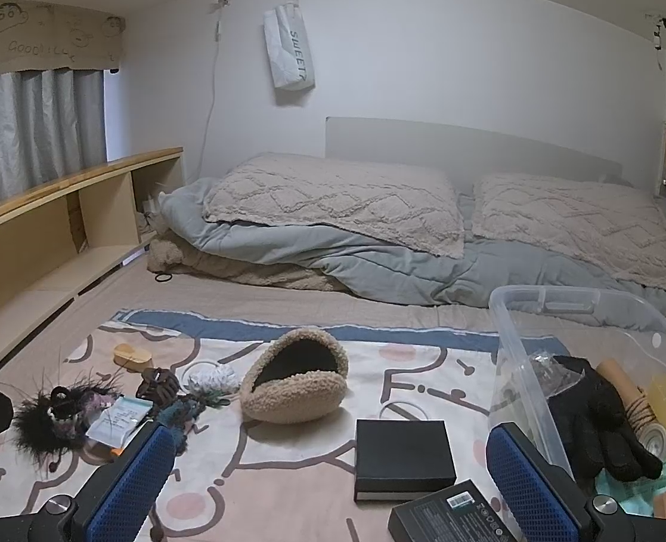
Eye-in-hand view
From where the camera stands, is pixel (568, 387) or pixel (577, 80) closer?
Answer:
pixel (568, 387)
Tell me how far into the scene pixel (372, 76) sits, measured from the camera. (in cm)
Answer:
113.1 cm
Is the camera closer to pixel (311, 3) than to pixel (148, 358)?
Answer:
no
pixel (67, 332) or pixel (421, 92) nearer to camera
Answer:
pixel (67, 332)
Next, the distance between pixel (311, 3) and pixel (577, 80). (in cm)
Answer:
97.9 cm
